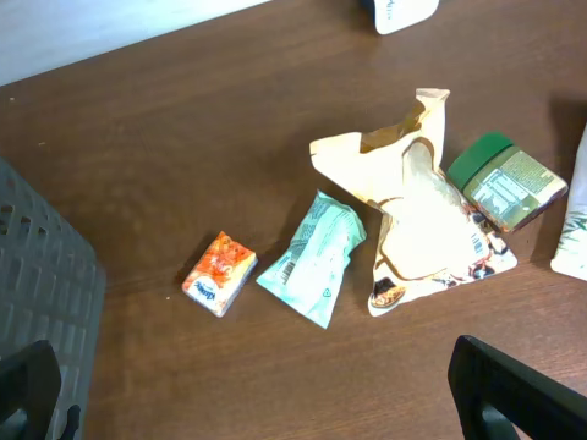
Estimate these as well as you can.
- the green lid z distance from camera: 0.377 meters
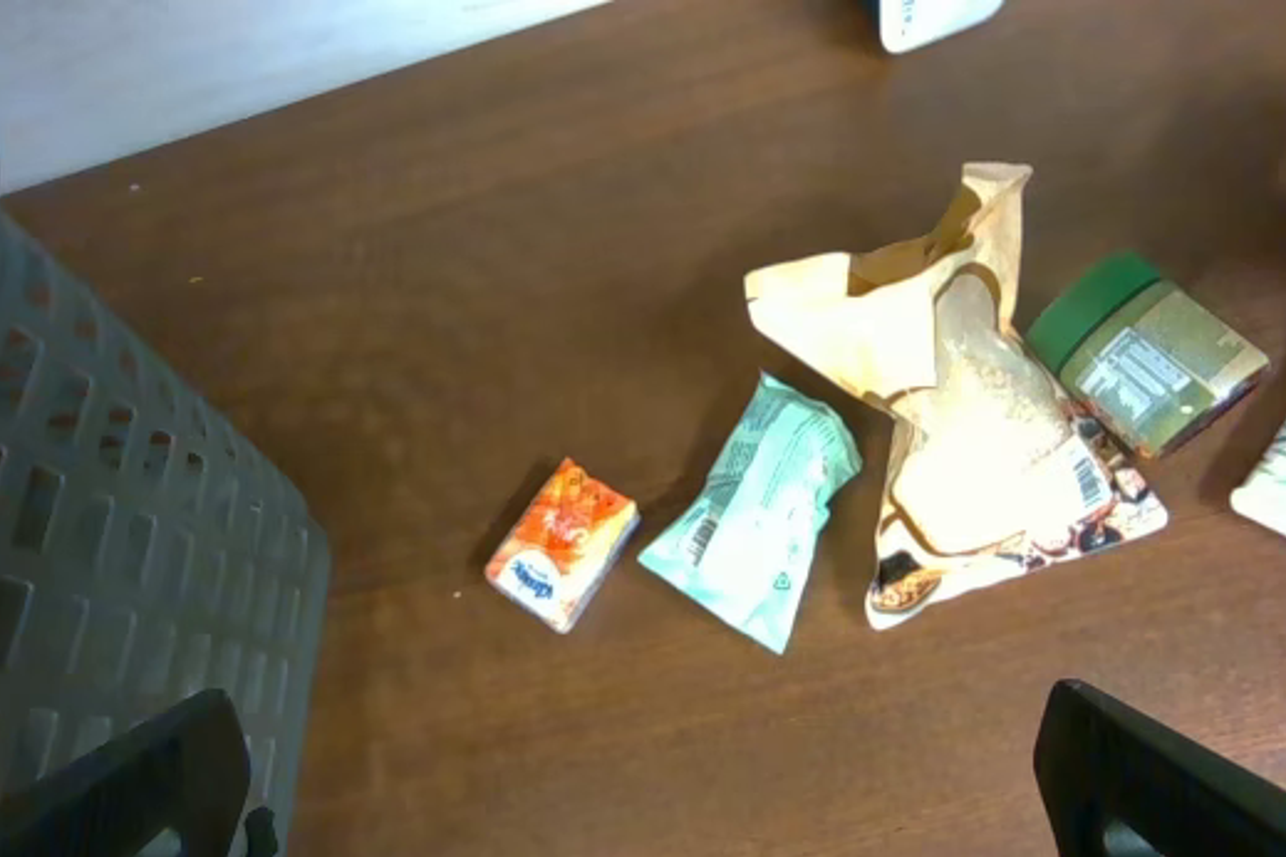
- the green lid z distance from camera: 0.374 meters
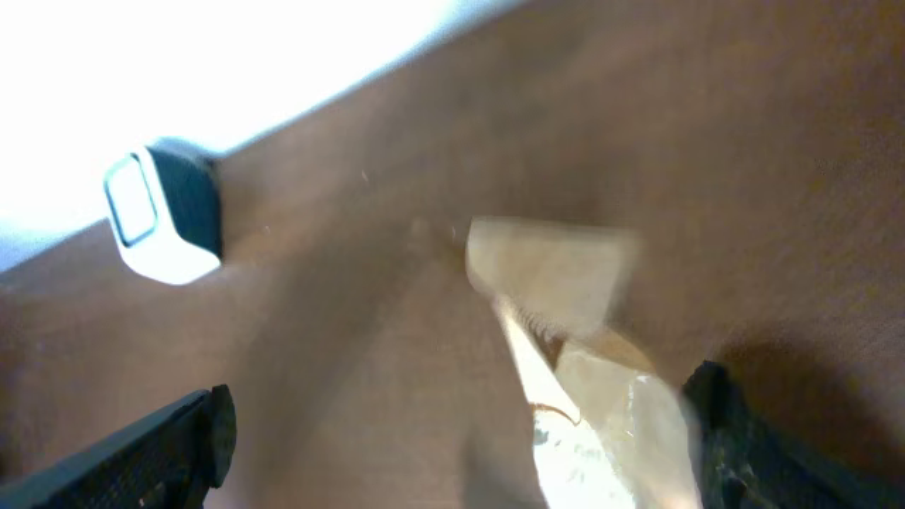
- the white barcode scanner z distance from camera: 0.441 meters
